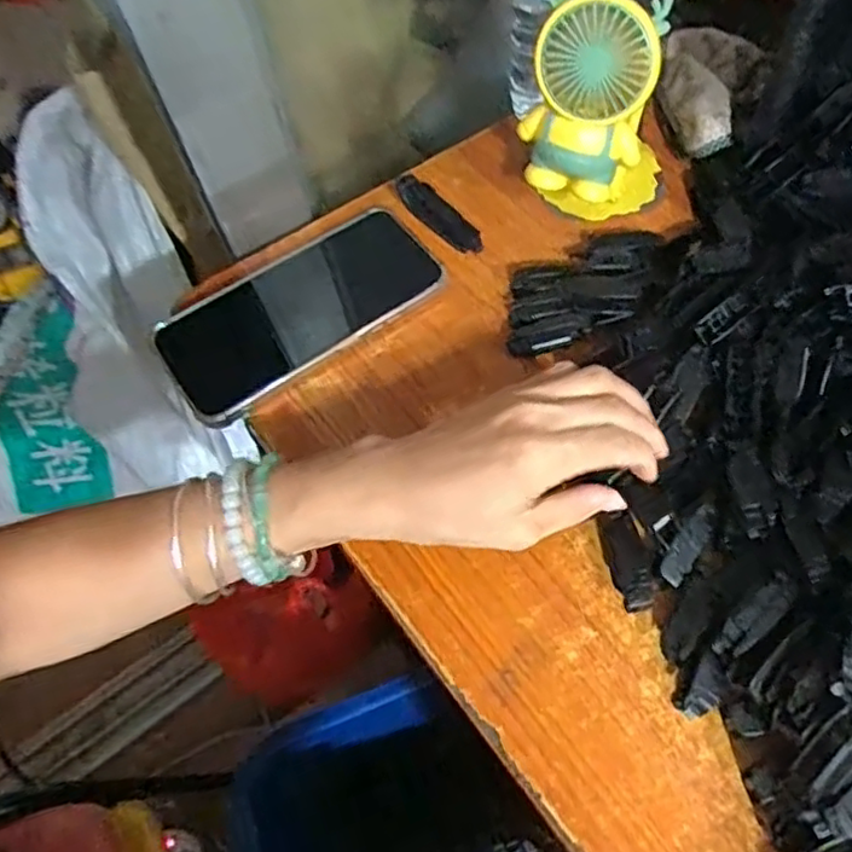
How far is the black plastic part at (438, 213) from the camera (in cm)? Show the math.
Edges: (398, 179), (478, 253)
True span across the line of sight ≈ 7.3 cm
Apparent span = √((478 − 398)² + (253 − 179)²) = 109 px
Focal length ≈ 740 px
Distance from the camera = focal length × true span ÷ apparent span = 740 × 7.3 ÷ 109 = 49.6 cm
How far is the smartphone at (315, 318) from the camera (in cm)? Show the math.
Edges: (178, 387), (409, 232)
True span across the line of sight ≈ 16.9 cm
Apparent span = √((409 − 178)² + (387 − 232)²) = 278 px
Distance from the camera = focal length × true span ÷ apparent span = 740 × 16.9 ÷ 278 = 45.0 cm
